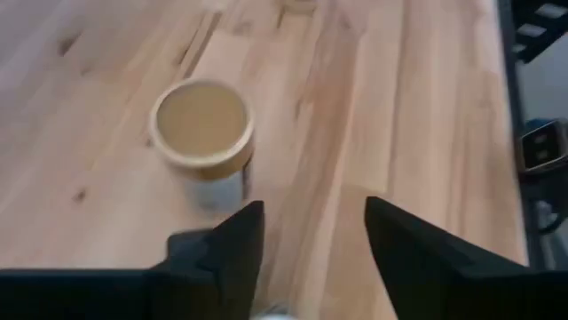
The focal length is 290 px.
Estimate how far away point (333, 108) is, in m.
0.313
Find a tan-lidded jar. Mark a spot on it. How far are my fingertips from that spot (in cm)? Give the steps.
Where the fingertips would meet: at (313, 213), depth ≈ 11.0 cm
Tan-lidded jar: at (201, 124), depth ≈ 16.2 cm
Ahead = object depth - fingertip depth = 16.2 - 11.0 = 5.2 cm
Right of the fingertips ≈ -5.8 cm
Down from the fingertips ≈ -4.1 cm
Total distance = sqrt(ahead^2 + right^2 + down^2) = sqrt(5.2^2 + (-5.8)^2 + (-4.1)^2) = 8.8 cm
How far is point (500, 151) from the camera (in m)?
0.318
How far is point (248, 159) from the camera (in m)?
0.177
